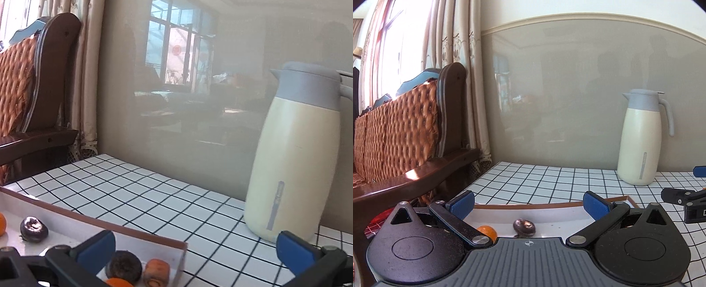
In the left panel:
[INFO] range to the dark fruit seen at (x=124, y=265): 24.3 cm
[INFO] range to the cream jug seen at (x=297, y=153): 30.8 cm
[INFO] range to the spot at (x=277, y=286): 25.4 cm
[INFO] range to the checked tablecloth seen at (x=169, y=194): 48.3 cm
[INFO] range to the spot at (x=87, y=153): 71.3 cm
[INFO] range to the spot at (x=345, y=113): 36.8 cm
